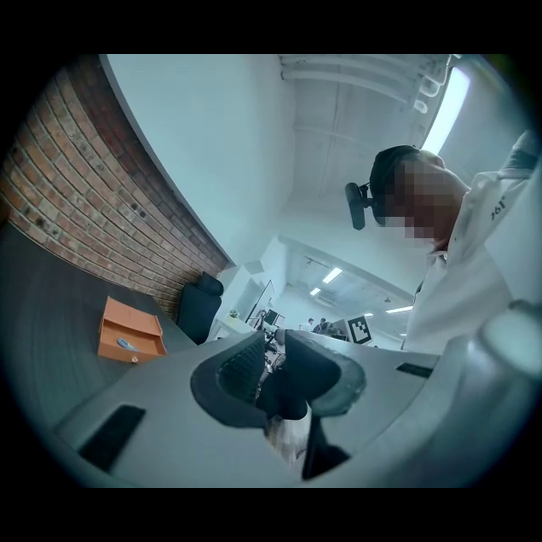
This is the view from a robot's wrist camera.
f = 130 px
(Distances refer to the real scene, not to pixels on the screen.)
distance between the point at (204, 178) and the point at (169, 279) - 0.78 meters.
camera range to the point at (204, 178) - 0.63 meters.
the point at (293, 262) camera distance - 4.22 meters.
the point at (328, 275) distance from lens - 3.46 meters.
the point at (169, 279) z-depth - 0.86 meters.
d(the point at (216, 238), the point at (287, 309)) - 4.87 meters.
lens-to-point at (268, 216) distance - 1.65 meters.
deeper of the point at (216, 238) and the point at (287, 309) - The point at (287, 309).
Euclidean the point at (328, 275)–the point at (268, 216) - 2.61 meters.
